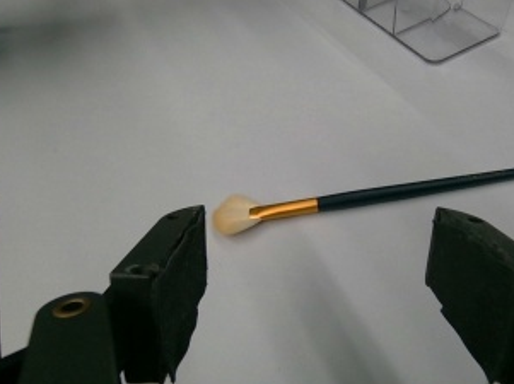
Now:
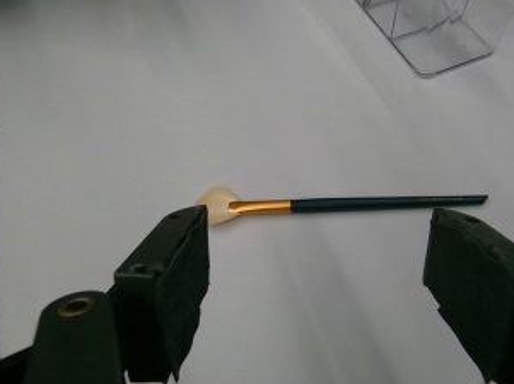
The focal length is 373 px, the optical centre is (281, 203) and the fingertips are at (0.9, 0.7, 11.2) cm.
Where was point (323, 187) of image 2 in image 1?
[348, 181]
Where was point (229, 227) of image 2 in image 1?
[252, 234]
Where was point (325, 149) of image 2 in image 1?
[343, 144]
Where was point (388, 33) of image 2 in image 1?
[389, 29]
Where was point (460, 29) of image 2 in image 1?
[462, 17]
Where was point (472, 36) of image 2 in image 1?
[475, 21]
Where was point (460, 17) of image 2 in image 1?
[460, 7]
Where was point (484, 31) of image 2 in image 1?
[486, 15]
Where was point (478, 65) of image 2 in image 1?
[488, 46]
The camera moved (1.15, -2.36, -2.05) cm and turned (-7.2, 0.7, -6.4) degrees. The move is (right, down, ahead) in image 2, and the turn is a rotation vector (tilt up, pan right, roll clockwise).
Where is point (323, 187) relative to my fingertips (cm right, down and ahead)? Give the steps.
Same point in image 1: (348, 181)
Lens distortion: small
Without the rotation = (348, 181) rotated by (7.2, -0.7, 6.4) degrees = (349, 141)
Parallax in y = 141 - 187 = -46 px
Pixels from centre = 141 - 203 = -62 px
Depth = (focal length * move down - pixels from centre * move ahead) / parallax = (373 * (-2.36) - (-62) * (-2.05)) / (-46) = (-880.28 - 127.1) / (-46) = -1007.38 / (-46) = 21.9 cm
Right of the camera = (x - centre x) * depth / focal length = (323 - 281) * 21.9 / 373 = 2.5 cm
Down from the camera = (y - centre y) * depth / focal length = (187 - 203) * 21.9 / 373 = -0.9 cm
Offset = (right, down, depth) - fingertips = (2.5, -0.9, 21.9) - (0.9, 0.7, 11.2) = (1.6, -1.6, 10.7) cm
Between the fingers? no
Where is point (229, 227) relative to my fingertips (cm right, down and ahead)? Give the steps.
Same point in image 1: (252, 234)
Lens distortion: small
Without the rotation = (252, 234) rotated by (7.2, -0.7, 6.4) degrees = (247, 183)
Parallax in y = 183 - 227 = -44 px
Pixels from centre = 183 - 203 = -20 px
Depth = (focal length * move down - pixels from centre * move ahead) / parallax = (373 * (-2.36) - (-20) * (-2.05)) / (-44) = (-880.28 - 41) / (-44) = -921.28 / (-44) = 20.9 cm
Right of the camera = (x - centre x) * depth / focal length = (229 - 281) * 20.9 / 373 = -2.9 cm
Down from the camera = (y - centre y) * depth / focal length = (227 - 203) * 20.9 / 373 = 1.3 cm
Offset = (right, down, depth) - fingertips = (-2.9, 1.3, 20.9) - (0.9, 0.7, 11.2) = (-3.8, 0.6, 9.7) cm
Between the fingers? no
